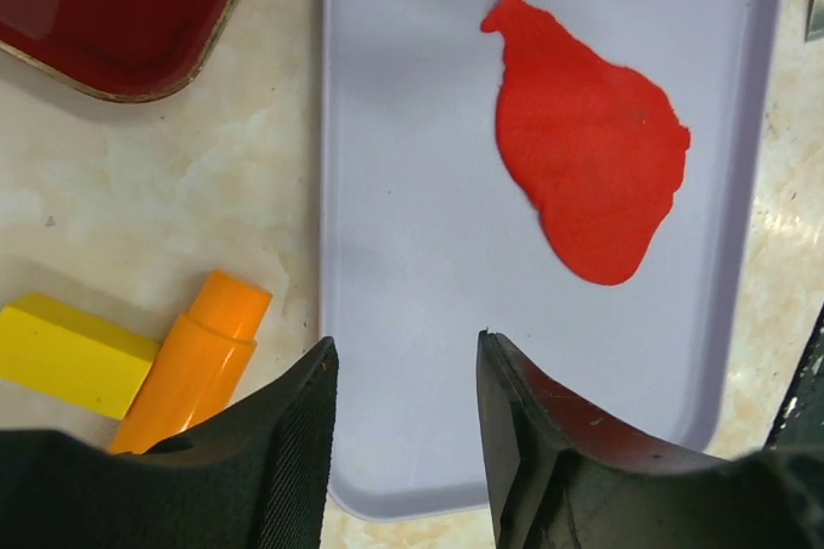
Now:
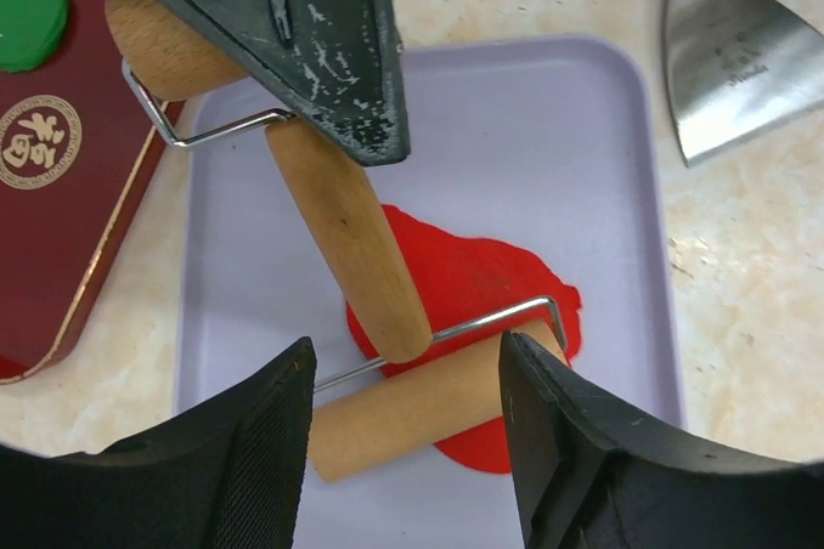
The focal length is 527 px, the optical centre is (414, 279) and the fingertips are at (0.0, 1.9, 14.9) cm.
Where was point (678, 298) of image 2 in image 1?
[764, 155]
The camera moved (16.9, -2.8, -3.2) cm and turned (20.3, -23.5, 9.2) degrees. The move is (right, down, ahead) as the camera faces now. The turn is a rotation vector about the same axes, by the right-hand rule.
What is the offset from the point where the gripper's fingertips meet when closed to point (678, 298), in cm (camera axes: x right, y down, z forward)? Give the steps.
In image 1: (764, 155)
Lens distortion: small
Corrected for the turn = (764, 155) rotated by (-20.3, 23.5, -9.2) degrees = (1162, 232)
Parallax in x = 1162 - 678 = 484 px
Pixels from centre = 1162 - 414 = 748 px
Depth = (focal length · move right - pixels from centre · move ahead) / parallax = (527 · 16.9 - 748 · (-3.2)) / 484 = (8906.3 - (-2393.6)) / 484 = 11299.9 / 484 = 23.3 cm
Right of the camera = (x - centre x) · depth / focal length = (678 - 414) · 23.3 / 527 = 11.7 cm
Down from the camera = (y - centre y) · depth / focal length = (298 - 279) · 23.3 / 527 = 0.8 cm
Offset = (right, down, depth) - fingertips = (11.7, 0.8, 23.3) - (0.0, 1.9, 14.9) = (11.7, -1.1, 8.4) cm
Would the fingertips close on that exact spot? no
